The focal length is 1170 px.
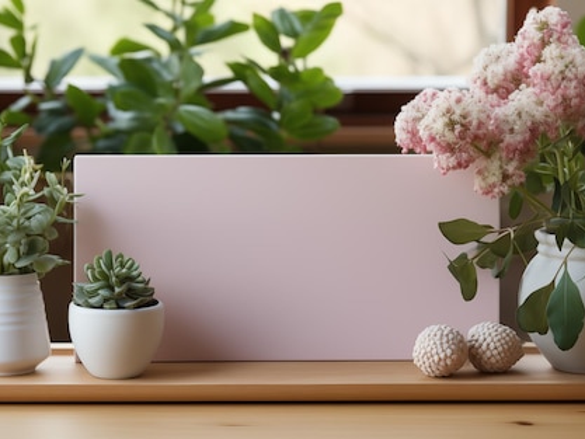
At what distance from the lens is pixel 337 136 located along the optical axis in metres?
2.83

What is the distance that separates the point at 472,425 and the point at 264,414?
0.19 meters

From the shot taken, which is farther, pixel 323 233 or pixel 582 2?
pixel 582 2

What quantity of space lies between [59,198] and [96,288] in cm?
11

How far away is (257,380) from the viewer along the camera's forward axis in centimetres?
113

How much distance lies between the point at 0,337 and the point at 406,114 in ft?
1.48

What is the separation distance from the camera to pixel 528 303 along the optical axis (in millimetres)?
1102

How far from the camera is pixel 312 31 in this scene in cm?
223

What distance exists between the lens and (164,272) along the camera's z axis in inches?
47.6

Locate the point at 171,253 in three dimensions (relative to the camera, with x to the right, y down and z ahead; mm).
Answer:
(-124, 35, 1208)

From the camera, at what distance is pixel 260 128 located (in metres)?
2.37

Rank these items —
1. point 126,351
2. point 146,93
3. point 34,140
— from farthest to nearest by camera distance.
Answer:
point 34,140
point 146,93
point 126,351

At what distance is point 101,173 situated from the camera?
1198 mm

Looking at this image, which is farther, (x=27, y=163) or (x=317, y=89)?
(x=317, y=89)

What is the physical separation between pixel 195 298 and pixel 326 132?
3.62 ft

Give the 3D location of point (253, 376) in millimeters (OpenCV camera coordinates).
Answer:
(-39, 155, 1152)

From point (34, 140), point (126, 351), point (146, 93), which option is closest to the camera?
point (126, 351)

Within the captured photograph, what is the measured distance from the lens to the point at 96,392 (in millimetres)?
1106

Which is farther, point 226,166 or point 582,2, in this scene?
point 582,2

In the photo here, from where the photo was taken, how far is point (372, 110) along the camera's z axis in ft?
9.77

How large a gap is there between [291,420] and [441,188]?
300 millimetres

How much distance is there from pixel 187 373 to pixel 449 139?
1.13 feet

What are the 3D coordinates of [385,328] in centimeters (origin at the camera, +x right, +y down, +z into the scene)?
(10, 11, 122)
